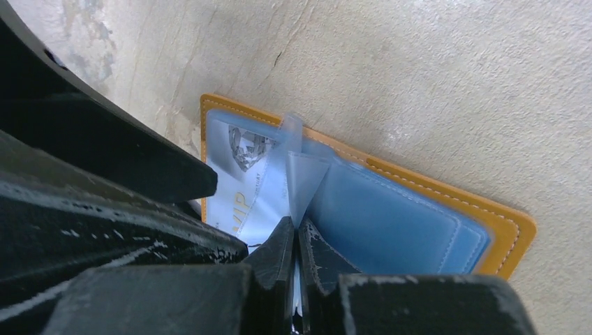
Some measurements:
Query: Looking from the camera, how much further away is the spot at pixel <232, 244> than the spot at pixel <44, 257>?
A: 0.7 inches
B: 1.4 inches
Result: B
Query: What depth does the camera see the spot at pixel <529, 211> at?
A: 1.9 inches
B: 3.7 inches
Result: B
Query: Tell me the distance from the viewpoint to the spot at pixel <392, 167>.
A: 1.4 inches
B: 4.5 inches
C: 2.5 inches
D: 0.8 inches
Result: B
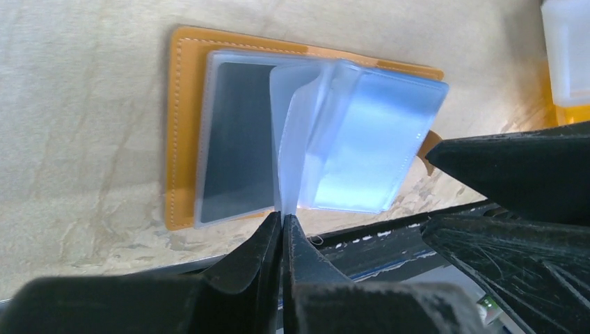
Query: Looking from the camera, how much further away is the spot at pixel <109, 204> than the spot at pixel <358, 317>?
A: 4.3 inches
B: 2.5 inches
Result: A
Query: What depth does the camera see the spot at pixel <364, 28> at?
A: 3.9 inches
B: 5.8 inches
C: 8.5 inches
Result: B
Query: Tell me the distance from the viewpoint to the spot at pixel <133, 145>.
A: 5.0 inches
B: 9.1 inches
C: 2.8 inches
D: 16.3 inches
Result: A
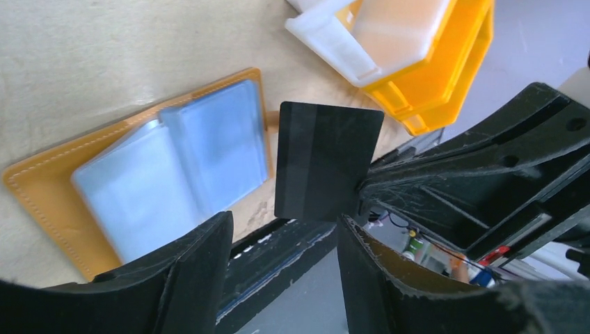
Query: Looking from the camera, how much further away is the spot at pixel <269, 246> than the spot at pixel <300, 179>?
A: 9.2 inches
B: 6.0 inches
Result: B
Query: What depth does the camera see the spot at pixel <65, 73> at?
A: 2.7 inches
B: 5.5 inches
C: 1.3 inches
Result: B
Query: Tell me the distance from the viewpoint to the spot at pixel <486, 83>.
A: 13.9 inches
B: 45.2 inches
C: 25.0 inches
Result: C
